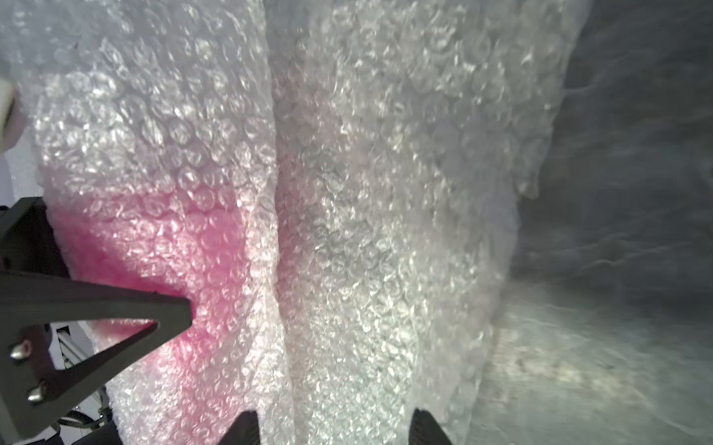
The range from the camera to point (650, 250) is 10.9 cm.
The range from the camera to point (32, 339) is 11.6 cm.
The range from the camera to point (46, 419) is 11.7 cm.
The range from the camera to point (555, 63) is 11.5 cm.
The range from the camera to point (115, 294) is 12.8 cm.
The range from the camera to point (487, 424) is 14.5 cm.
